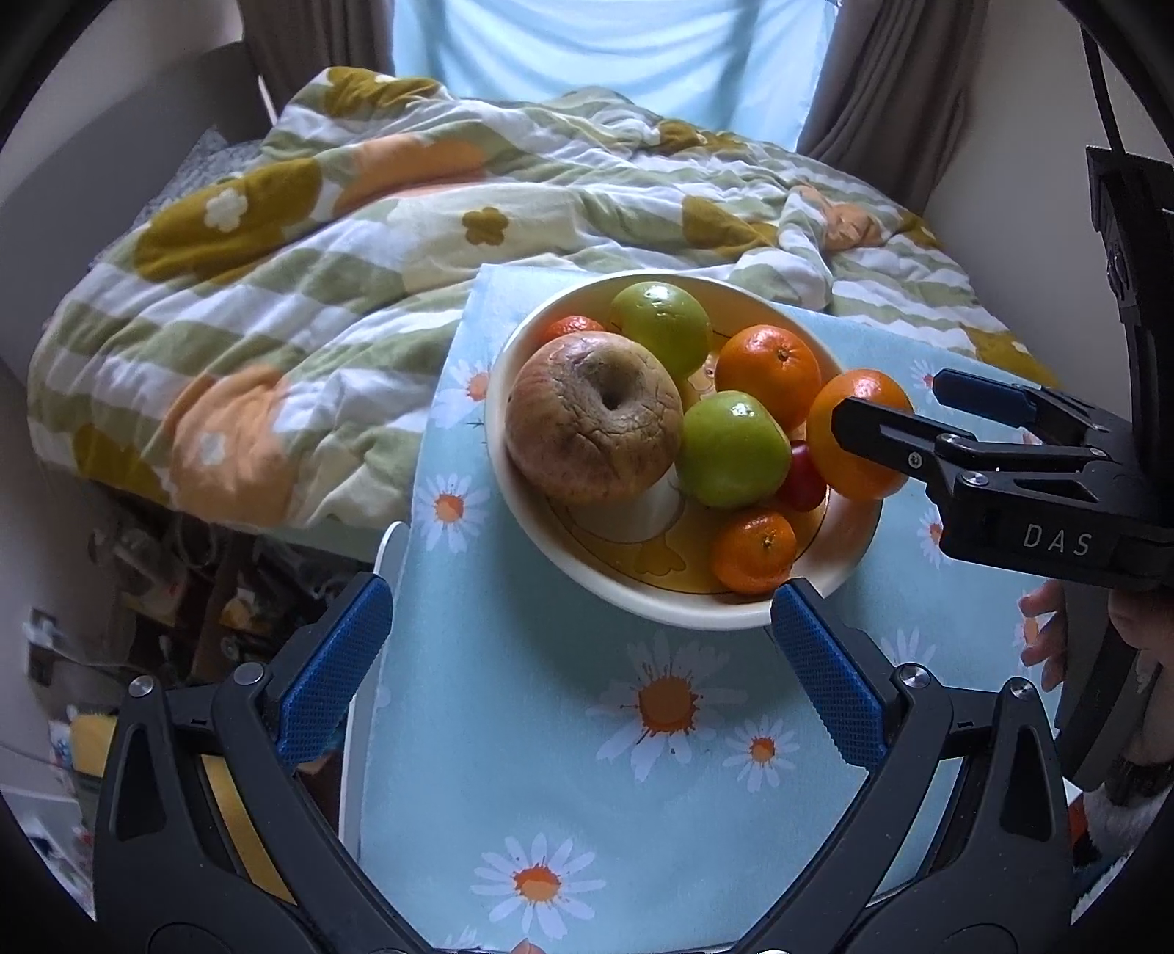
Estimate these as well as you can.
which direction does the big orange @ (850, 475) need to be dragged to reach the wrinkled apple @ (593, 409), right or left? Left.
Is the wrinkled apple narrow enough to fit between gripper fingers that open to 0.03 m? No.
